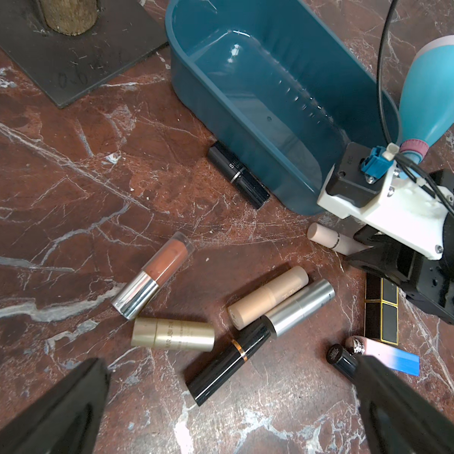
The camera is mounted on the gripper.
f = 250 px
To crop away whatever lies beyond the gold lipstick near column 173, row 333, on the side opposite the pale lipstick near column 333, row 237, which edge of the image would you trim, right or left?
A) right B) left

B) left

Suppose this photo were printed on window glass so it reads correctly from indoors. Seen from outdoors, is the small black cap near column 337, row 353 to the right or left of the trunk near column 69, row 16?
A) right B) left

B) left

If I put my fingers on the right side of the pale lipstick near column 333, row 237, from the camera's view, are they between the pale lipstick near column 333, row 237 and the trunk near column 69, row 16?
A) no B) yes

A) no

